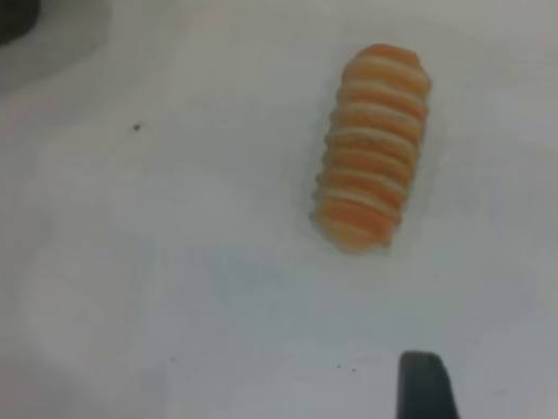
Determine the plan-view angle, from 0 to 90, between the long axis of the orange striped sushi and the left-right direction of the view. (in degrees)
76

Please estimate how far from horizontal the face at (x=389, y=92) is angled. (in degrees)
11

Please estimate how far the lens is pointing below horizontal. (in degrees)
68

